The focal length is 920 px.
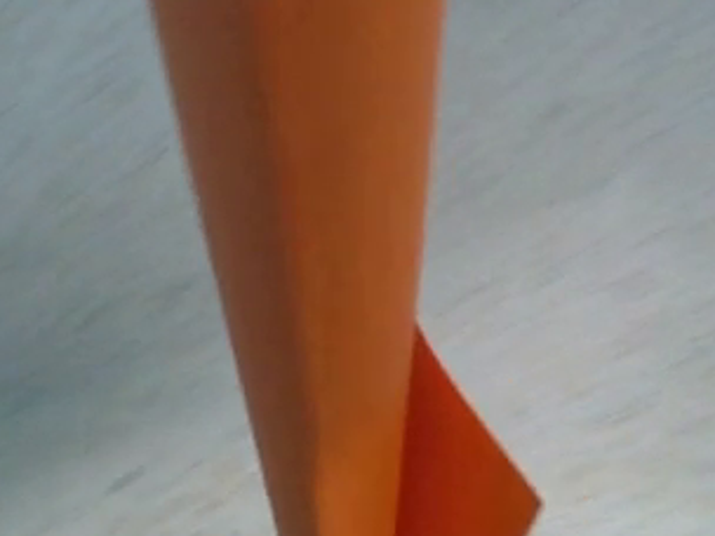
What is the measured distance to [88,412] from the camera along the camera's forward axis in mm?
303

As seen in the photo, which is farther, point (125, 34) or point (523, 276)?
point (125, 34)

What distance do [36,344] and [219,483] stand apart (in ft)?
0.261

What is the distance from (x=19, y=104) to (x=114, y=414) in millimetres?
122

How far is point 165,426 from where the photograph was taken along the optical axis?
0.990 ft

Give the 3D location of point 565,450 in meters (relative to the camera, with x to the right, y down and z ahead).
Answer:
(0.069, 0.061, 0.300)

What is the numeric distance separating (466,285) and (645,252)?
0.064 m

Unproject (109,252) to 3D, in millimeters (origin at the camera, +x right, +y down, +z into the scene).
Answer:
(-87, -5, 321)

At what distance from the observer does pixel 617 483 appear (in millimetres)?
297

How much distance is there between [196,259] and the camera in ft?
1.051

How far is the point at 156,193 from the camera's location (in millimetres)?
328

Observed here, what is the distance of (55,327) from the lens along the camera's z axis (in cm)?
31.2

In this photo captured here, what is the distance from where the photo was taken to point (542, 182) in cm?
33.1

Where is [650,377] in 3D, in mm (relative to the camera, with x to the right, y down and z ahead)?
(99, 37, 308)

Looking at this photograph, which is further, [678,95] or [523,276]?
[678,95]

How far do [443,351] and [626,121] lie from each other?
4.35 inches

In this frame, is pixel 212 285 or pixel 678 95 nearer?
pixel 212 285

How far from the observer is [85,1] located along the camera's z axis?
353mm

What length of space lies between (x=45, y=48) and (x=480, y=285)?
0.183 metres

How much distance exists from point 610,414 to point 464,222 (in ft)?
0.273

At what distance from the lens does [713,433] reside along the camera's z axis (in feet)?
0.991
